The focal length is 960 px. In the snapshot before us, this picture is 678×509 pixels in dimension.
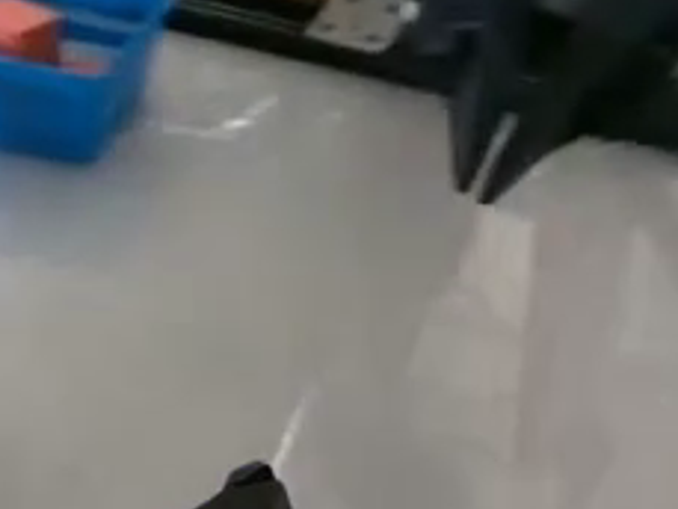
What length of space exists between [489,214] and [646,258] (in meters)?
0.091

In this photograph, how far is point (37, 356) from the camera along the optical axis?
40.8 centimetres

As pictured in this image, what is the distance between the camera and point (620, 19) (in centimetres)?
25.6

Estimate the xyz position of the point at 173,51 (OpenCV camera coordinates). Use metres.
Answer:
(-0.106, -0.130, 0.647)

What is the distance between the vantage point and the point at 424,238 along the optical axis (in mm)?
515

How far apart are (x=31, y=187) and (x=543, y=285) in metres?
0.267

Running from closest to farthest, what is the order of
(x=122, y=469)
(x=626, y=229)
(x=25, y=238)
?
1. (x=122, y=469)
2. (x=25, y=238)
3. (x=626, y=229)

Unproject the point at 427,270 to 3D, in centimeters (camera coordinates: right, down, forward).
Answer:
(4.6, 0.9, 49.3)

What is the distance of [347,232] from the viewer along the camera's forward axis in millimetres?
511

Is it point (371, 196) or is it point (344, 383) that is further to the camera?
point (371, 196)

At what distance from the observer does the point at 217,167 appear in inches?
21.48

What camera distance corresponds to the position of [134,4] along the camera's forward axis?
1.914ft

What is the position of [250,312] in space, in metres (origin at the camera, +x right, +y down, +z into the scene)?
(-0.040, 0.027, 0.449)

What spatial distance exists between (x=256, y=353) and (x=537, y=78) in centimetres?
20.9

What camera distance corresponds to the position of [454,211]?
54.1cm

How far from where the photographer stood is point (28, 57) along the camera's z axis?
0.516 m

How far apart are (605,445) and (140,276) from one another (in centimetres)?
22.7

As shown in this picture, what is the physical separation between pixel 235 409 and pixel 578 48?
211 mm

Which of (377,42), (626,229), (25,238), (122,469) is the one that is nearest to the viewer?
(122,469)

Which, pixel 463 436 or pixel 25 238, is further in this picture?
pixel 25 238

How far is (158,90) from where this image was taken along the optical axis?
60.4 cm

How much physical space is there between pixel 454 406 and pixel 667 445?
0.317ft

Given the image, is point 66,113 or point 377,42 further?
point 377,42
